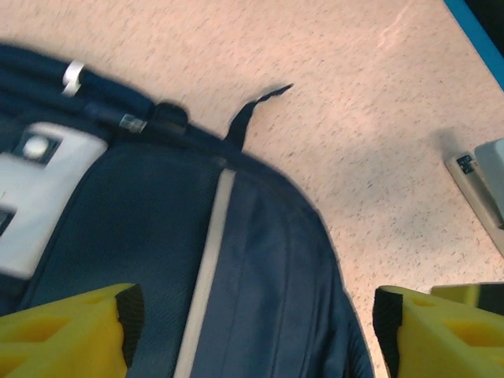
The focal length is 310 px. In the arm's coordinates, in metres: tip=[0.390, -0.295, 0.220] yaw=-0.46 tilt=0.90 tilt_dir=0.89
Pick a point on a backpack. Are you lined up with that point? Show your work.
Backpack: at (158, 237)
Spot straight below the gripper: (209, 308)
Error right in the picture ≈ -0.038 m
Error up in the picture ≈ 0.046 m
Picture right, in the arm's axes = (cos(yaw), sin(yaw)) = (cos(-0.46), sin(-0.46)) = (0.896, -0.444)
Picture up, in the arm's axes = (-sin(yaw), cos(yaw)) = (0.444, 0.896)
Move = error right × picture right + error up × picture up = -0.038 × (0.896, -0.444) + 0.046 × (0.444, 0.896) = (-0.014, 0.058) m
New position = tip + move = (0.390, -0.295) + (-0.014, 0.058) = (0.376, -0.237) m
Length of the move = √((-0.014)² + 0.058²) = 0.060 m
Lined up (within 0.02 m)? 0.060 ≥ 0.02, so no
